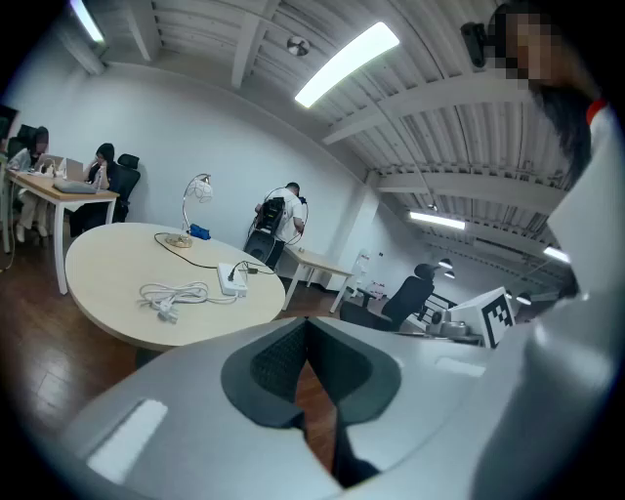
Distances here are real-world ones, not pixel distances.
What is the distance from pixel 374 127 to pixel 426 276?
208.6 cm

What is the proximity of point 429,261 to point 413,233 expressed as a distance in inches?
45.23

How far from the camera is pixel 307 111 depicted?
177.4 centimetres

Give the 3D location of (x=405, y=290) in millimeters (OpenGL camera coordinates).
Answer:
(906, -402, -1224)

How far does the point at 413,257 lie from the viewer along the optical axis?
16.937 feet

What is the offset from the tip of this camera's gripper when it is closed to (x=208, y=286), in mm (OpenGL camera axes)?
(-341, -73, -310)

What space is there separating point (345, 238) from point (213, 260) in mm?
2593

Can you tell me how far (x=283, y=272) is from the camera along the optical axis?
100.50 inches

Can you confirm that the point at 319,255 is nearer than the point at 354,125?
No

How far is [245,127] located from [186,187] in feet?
3.53

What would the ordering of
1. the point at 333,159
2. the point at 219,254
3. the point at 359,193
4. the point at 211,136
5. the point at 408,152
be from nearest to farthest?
the point at 219,254 < the point at 211,136 < the point at 408,152 < the point at 333,159 < the point at 359,193

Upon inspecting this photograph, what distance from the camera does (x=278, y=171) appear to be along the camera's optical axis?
196.1 centimetres

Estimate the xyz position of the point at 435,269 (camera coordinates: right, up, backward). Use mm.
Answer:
(1109, -186, -1073)

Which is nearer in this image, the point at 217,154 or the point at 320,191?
the point at 217,154

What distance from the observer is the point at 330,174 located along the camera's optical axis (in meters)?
2.46

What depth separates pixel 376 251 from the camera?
3974 millimetres

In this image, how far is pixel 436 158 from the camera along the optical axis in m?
1.72

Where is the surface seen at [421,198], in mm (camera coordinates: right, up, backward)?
(2815, 1253, -3108)

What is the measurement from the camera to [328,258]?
9.755 ft

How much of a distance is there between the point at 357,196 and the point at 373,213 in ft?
1.72

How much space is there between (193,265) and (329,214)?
2.47 m

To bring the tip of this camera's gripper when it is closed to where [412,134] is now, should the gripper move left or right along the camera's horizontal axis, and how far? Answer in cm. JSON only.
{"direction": "right", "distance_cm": 134.9}

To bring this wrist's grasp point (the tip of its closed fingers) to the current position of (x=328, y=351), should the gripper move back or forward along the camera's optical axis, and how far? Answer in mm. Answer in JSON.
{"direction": "back", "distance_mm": 32}

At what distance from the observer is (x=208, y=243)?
31.97 inches

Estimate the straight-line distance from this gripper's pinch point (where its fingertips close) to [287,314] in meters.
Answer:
1.77

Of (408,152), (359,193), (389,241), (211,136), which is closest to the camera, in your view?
(211,136)
